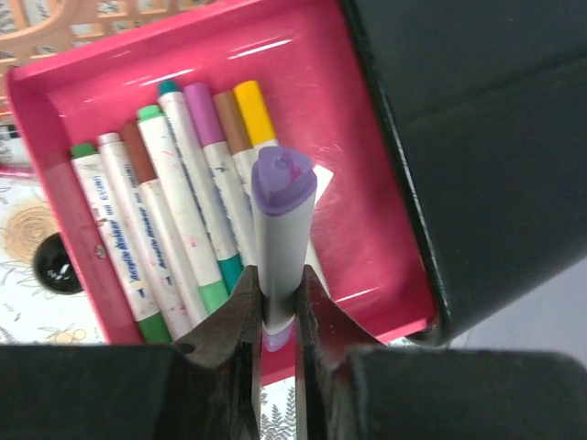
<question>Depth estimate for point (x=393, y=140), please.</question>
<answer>163 millimeters</answer>
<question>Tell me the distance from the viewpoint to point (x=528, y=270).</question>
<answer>189 millimeters</answer>
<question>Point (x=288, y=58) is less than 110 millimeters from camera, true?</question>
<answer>No</answer>
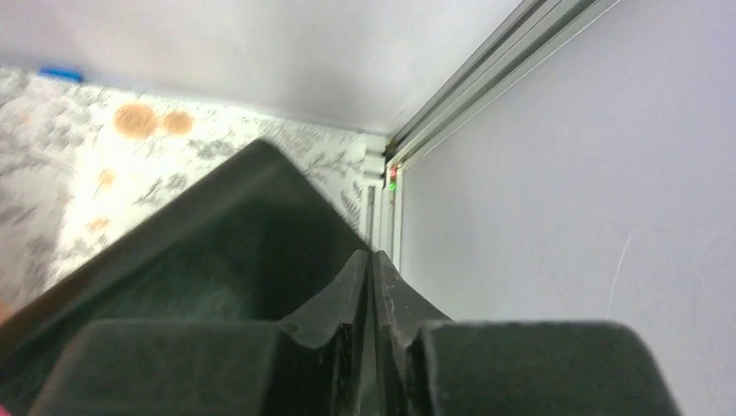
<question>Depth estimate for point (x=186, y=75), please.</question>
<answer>382 millimeters</answer>
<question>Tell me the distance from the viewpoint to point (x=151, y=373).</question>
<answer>31 millimeters</answer>
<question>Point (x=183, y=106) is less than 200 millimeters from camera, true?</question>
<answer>No</answer>
